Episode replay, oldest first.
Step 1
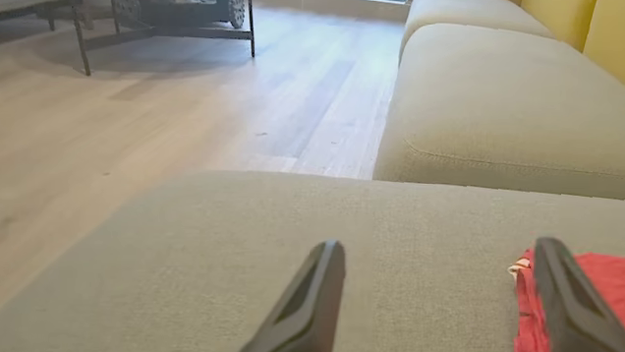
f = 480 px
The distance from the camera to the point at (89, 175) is one hundred thirty-seven centimetres.
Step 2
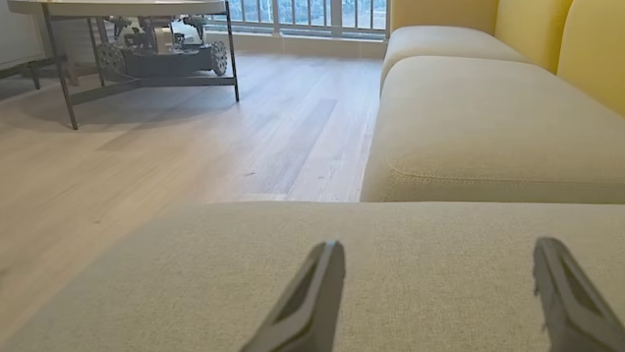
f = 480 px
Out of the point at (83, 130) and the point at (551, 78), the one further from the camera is the point at (83, 130).
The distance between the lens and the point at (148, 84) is two hundred fifty-four centimetres.
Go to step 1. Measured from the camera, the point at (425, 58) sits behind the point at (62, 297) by seventy-five centimetres.
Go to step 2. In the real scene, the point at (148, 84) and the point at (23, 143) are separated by sixty-nine centimetres, point to point.
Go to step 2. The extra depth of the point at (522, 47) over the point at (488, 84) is eighty-five centimetres.
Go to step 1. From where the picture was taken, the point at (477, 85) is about ninety centimetres away.
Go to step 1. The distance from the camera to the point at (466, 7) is one hundred ninety-eight centimetres.
